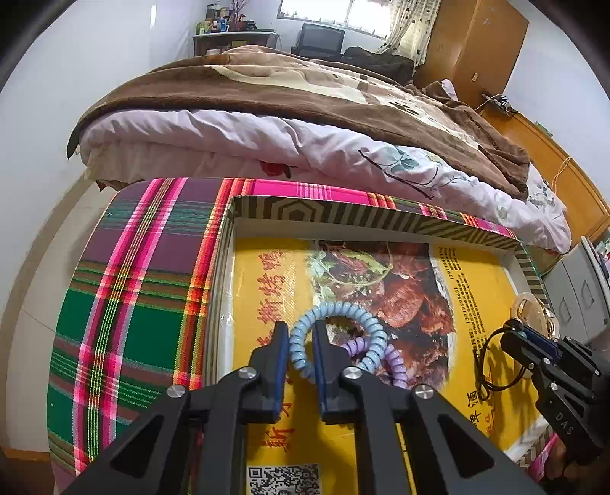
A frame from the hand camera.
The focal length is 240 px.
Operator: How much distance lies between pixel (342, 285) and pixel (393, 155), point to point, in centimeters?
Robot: 39.5 centimeters
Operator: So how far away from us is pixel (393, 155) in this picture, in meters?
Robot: 0.422 meters
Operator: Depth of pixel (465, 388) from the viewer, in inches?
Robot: 4.9 inches
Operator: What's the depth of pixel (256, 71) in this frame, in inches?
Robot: 20.8 inches
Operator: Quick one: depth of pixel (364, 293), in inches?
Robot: 6.2 inches
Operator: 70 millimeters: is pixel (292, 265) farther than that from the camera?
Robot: Yes
